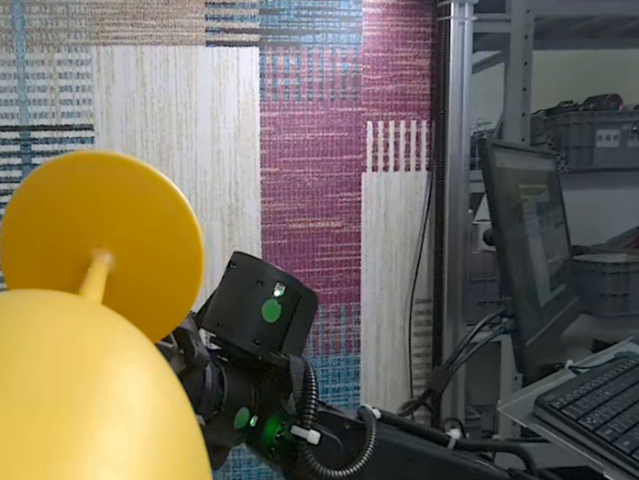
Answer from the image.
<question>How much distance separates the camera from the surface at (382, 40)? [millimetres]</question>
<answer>About 814 millimetres.</answer>
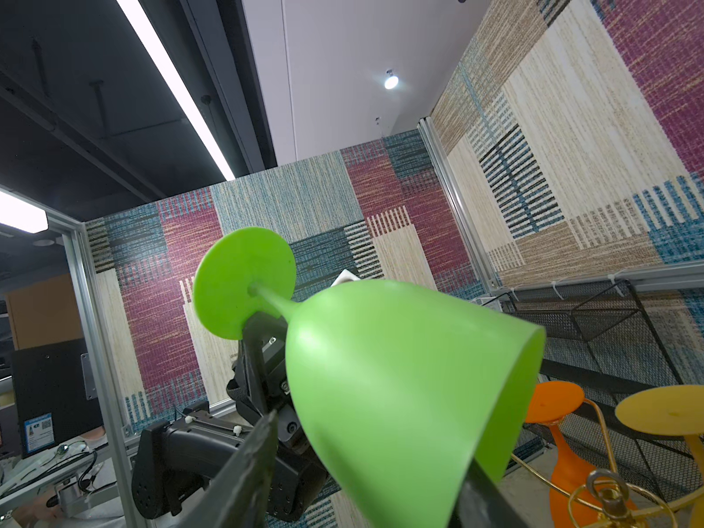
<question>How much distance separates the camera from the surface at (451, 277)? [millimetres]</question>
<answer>About 897 millimetres.</answer>
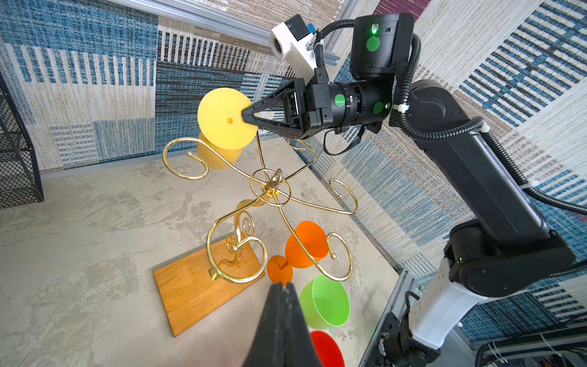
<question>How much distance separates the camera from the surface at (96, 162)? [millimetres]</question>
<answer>About 531 millimetres.</answer>
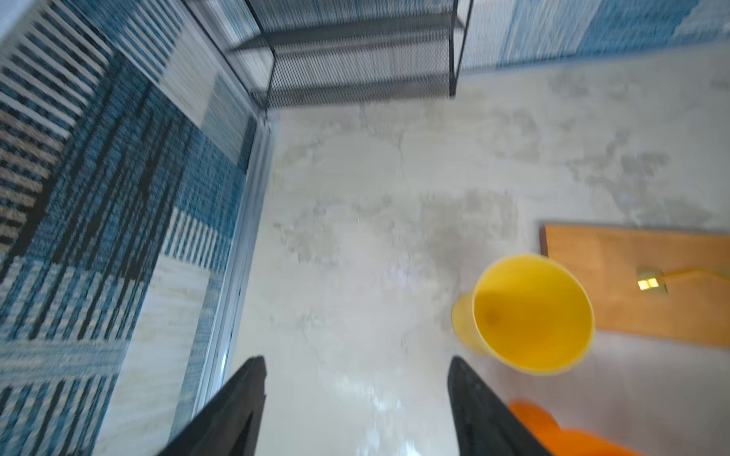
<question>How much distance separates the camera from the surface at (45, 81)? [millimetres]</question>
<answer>About 250 millimetres.</answer>
